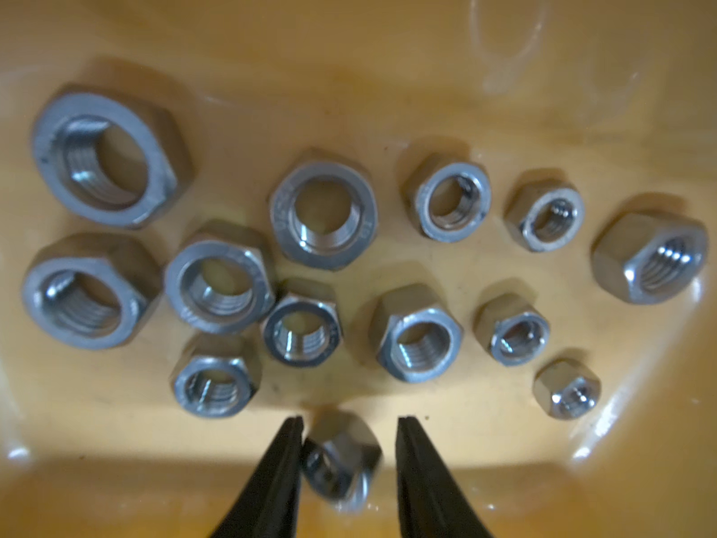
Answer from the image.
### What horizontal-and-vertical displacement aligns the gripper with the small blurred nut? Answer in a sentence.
In the plane perpendicular to the gripper's axis, the tool must move to align with the small blurred nut by 0.2 inches to the left and 0.2 inches down.

